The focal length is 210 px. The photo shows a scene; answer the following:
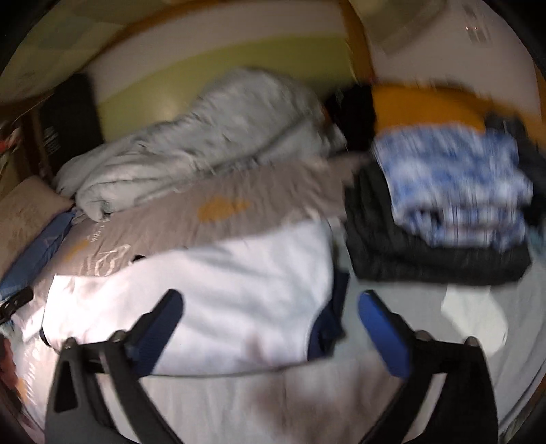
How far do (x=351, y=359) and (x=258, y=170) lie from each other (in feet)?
1.912

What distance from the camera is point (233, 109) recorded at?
0.601m

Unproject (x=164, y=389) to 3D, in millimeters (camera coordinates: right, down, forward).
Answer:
(-112, 166, 150)

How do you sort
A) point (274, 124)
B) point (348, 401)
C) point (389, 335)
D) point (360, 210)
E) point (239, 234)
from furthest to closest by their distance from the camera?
point (274, 124) > point (239, 234) > point (360, 210) > point (348, 401) > point (389, 335)

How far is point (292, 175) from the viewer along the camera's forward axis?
1.801 ft

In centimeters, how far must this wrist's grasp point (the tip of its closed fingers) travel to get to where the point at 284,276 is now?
9.7

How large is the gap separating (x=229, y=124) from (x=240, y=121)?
0.143ft

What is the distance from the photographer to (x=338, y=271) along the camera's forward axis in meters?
0.229

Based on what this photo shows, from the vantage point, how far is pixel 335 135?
65.6 centimetres

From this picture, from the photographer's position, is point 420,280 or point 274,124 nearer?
point 420,280

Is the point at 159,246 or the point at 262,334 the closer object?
the point at 262,334

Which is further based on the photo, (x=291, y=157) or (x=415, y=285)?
(x=291, y=157)

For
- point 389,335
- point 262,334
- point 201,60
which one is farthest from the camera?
point 201,60

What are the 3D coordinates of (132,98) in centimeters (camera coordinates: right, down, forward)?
(-72.4, -68.6, 74.2)

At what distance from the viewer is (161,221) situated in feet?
1.669

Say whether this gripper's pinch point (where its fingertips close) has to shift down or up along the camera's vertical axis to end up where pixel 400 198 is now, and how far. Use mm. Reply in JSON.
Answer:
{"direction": "up", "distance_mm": 66}

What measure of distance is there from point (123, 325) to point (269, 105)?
665 mm

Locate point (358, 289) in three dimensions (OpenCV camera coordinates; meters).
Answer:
(0.102, 0.069, 0.224)

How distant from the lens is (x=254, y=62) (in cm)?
78.0

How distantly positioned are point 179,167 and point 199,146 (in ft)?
0.329

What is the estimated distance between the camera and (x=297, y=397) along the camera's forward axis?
0.141m

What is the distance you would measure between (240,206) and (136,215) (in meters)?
0.401

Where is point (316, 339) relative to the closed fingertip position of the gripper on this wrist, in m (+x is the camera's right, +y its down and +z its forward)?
(0.038, 0.059, 0.035)

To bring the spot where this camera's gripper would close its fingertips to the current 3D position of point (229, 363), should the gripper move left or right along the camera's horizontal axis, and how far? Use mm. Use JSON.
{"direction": "left", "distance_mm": 43}

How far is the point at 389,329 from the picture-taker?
0.072m

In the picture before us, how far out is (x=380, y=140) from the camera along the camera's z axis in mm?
261

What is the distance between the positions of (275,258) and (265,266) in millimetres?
15
